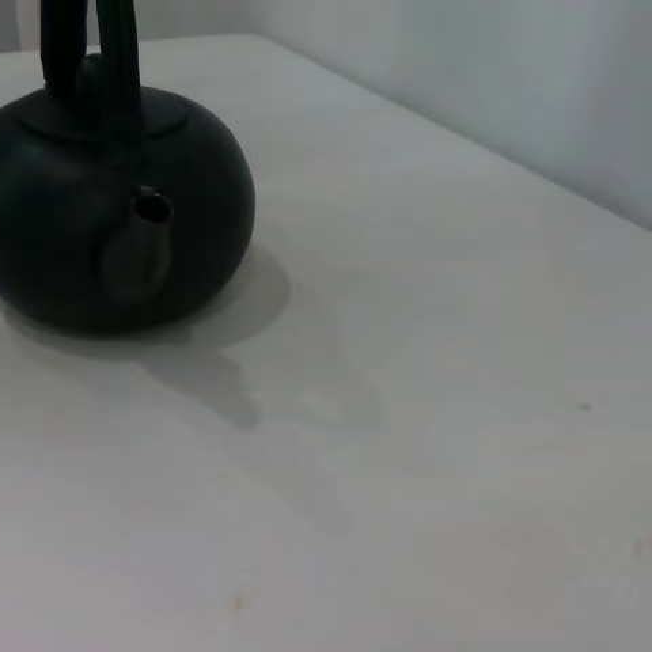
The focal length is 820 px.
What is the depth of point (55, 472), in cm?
28.9
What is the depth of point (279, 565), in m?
0.255
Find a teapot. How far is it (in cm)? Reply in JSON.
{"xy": [106, 197], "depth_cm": 31.0}
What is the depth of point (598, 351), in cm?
35.5
